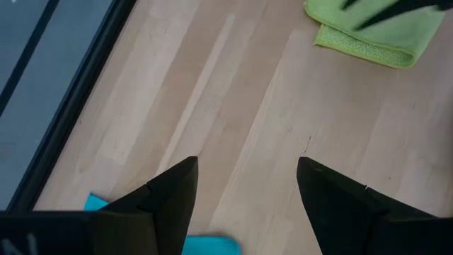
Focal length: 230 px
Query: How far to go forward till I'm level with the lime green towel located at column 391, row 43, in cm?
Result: 21.2
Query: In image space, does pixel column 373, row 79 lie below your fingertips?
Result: no
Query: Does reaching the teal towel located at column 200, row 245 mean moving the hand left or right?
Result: left
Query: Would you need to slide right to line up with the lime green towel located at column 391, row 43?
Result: yes
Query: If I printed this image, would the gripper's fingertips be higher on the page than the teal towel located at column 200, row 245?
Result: yes
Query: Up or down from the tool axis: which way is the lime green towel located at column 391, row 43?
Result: up
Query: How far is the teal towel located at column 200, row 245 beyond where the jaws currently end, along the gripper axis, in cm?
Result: 11.9
